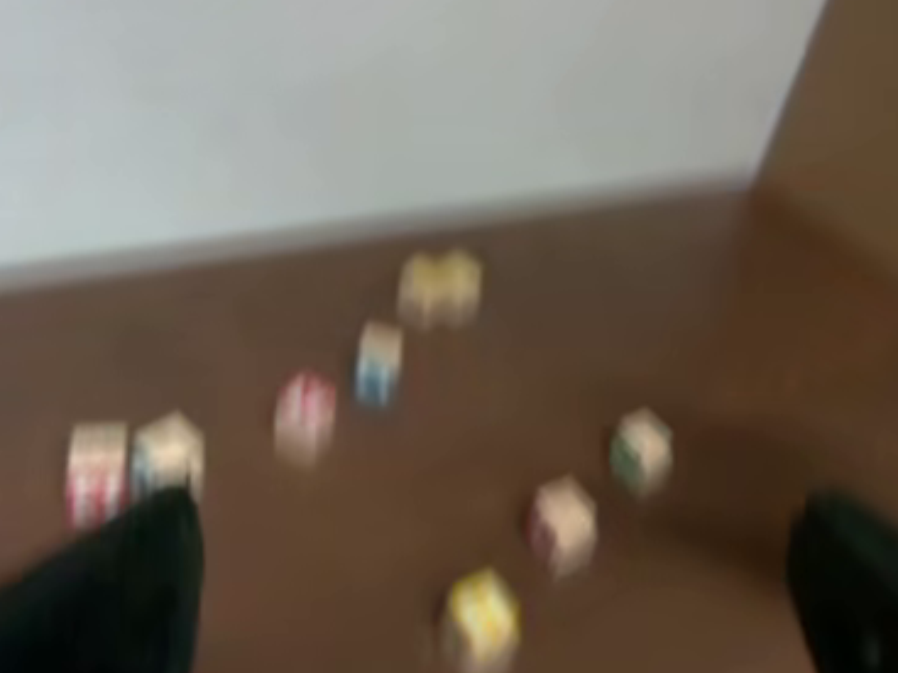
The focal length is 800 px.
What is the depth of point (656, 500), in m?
0.574
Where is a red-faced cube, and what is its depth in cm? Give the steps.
Location: (566, 507)
Edge pixels: (529, 527), (595, 527)
Size in the image = 595 − 529 = 66 px
Physical size ≈ 4.2 cm
Depth = focal length × physical size / size in the image = 800 × 4.2 / 66 = 50.9 cm
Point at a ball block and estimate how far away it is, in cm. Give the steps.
Location: (642, 444)
Edge pixels: (616, 477), (665, 428)
Size in the image = √((665 − 616)² + (477 − 428)²) = 69 px
Physical size ≈ 5.1 cm
Depth = focal length × physical size / size in the image = 800 × 5.1 / 69 = 59.1 cm
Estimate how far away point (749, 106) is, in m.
1.048
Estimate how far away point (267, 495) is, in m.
0.502
